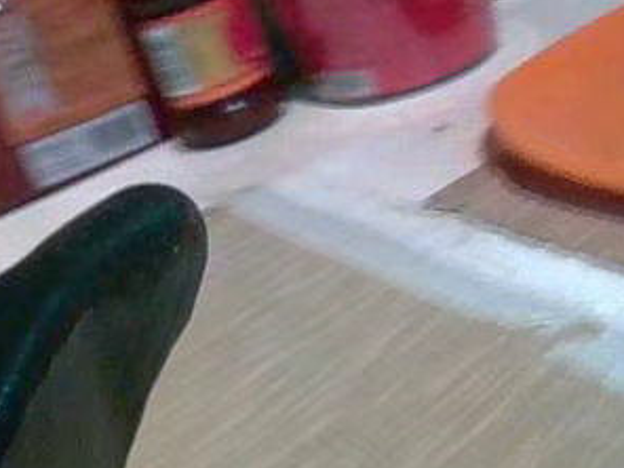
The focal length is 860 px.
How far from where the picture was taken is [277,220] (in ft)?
1.069

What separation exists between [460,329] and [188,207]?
0.458 feet

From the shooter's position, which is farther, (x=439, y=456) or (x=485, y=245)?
(x=485, y=245)

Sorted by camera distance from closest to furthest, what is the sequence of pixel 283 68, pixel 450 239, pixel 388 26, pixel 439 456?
pixel 439 456 → pixel 450 239 → pixel 388 26 → pixel 283 68

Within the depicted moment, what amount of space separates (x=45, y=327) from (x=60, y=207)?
14.30 inches

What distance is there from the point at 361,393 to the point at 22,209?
0.890 ft

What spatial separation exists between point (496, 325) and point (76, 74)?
27.9cm

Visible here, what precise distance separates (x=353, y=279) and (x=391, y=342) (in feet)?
0.135

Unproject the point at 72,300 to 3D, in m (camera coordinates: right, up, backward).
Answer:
(-0.020, -0.006, -0.075)

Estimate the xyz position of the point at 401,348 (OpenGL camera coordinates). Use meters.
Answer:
(0.024, -0.030, -0.227)

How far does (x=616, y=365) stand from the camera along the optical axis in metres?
0.193

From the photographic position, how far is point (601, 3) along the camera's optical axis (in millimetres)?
435

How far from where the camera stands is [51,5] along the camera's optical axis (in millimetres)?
407

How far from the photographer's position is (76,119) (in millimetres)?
431

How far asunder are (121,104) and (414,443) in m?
0.294

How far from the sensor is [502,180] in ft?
0.957

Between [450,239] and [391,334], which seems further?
[450,239]

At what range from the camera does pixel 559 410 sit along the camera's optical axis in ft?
0.615

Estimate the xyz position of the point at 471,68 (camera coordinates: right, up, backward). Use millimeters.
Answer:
(77, 80, -403)

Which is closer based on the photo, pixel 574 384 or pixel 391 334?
pixel 574 384

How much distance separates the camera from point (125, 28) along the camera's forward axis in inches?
16.72

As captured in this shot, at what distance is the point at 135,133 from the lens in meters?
0.445

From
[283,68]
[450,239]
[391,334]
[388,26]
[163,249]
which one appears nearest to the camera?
[163,249]
